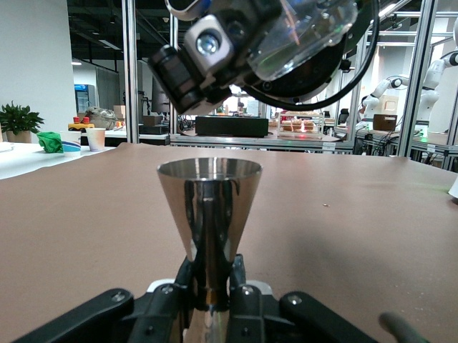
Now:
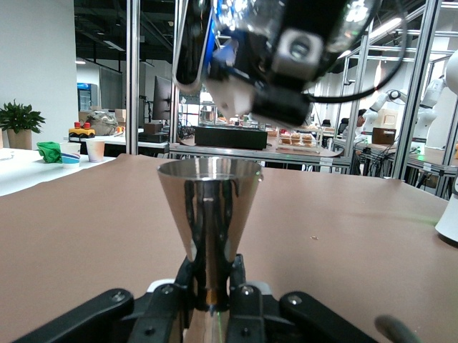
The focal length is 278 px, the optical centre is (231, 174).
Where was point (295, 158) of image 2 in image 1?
[297, 144]
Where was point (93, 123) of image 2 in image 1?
[92, 117]
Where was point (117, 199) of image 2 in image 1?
[120, 178]
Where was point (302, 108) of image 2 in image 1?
moved
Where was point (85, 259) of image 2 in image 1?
[90, 227]
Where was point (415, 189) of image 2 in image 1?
[422, 165]
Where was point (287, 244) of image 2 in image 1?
[297, 210]
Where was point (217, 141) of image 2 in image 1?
[218, 130]
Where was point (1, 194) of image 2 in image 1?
[2, 178]
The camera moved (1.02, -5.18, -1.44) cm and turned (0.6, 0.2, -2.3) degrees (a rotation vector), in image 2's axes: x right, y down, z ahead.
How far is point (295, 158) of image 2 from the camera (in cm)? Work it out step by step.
In image 1: (297, 144)
Lens distortion: small
With the camera's turn undone = (297, 144) rotated by (-0.6, -0.2, 2.3) degrees = (297, 150)
Shift in y = 150 − 158 = -8 px, too small to triangulate
Depth by eye ≈ 175.3 cm
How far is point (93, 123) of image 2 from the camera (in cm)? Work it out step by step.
In image 1: (92, 117)
Lens distortion: small
With the camera's turn undone = (92, 117) rotated by (-0.6, -0.2, 2.3) degrees = (93, 114)
Shift in y = 114 − 123 = -9 px, too small to triangulate
Depth by eye ≈ 196.6 cm
